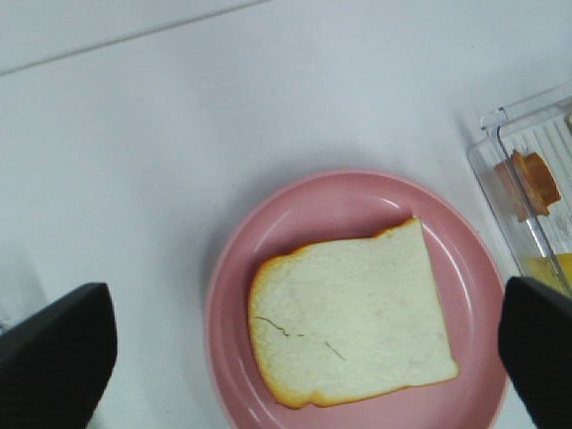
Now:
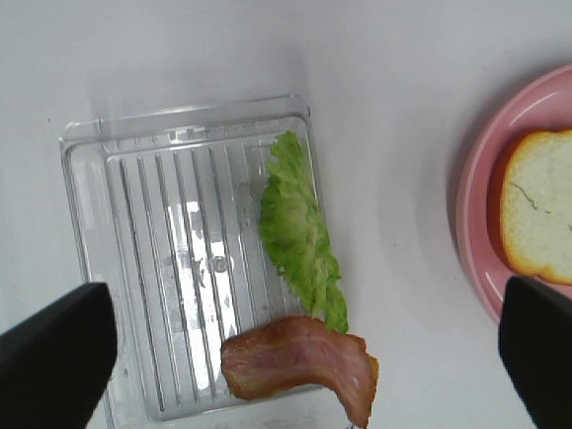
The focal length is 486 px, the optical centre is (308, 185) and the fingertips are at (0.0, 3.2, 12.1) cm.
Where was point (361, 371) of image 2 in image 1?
out of view
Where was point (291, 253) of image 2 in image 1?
out of view
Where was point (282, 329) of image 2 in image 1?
out of view
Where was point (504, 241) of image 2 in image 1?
[265, 379]
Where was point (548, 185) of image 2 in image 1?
[294, 308]
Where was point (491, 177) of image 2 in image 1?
[242, 314]
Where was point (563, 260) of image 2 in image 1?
[329, 379]
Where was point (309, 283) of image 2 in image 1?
out of view
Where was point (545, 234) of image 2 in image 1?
[304, 359]
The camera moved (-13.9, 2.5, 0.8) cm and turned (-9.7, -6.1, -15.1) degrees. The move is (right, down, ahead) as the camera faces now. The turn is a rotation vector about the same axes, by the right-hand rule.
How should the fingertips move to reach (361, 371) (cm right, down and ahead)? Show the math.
In image 1: out of view, so can't triangulate
Depth ≈ 25.0 cm
Right of the camera ≈ 2.7 cm
Down from the camera ≈ 9.4 cm
Offset = (right, down, depth) - fingertips = (2.7, 9.4, 25.0) - (0.0, 3.2, 12.1) = (2.7, 6.2, 12.9) cm
Would closing now pinch that exact spot? no
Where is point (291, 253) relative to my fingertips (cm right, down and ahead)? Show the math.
In image 1: out of view, so can't triangulate
Depth ≈ 30.3 cm
Right of the camera = (x - centre x) * depth / focal length = (291 - 308) * 30.3 / 486 = -1.1 cm
Down from the camera = (y - centre y) * depth / focal length = (253 - 185) * 30.3 / 486 = 4.2 cm
Offset = (right, down, depth) - fingertips = (-1.1, 4.2, 30.3) - (0.0, 3.2, 12.1) = (-1.1, 1.0, 18.2) cm
Would closing now pinch that exact spot? no
